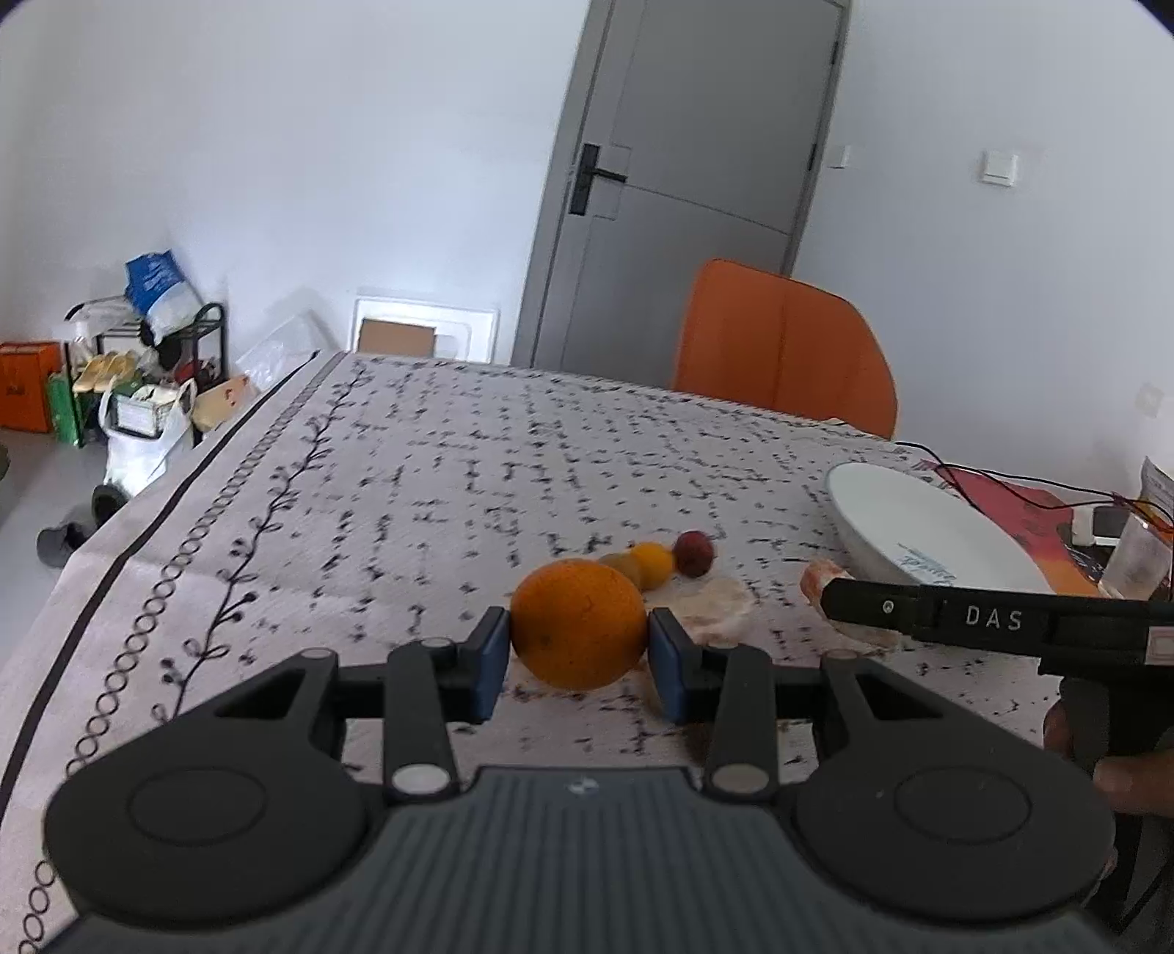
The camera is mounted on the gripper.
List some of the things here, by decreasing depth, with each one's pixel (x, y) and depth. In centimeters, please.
1. gray door: [698, 137]; 143.8 cm
2. black metal rack: [211, 318]; 141.9 cm
3. white plastic bag: [295, 341]; 139.0 cm
4. white light switch: [841, 156]; 138.1 cm
5. blue plastic bag: [157, 288]; 120.7 cm
6. white plastic bag: [133, 462]; 116.9 cm
7. orange chair: [751, 337]; 82.0 cm
8. white bowl: [893, 526]; 38.3 cm
9. brown round fruit: [693, 552]; 28.3 cm

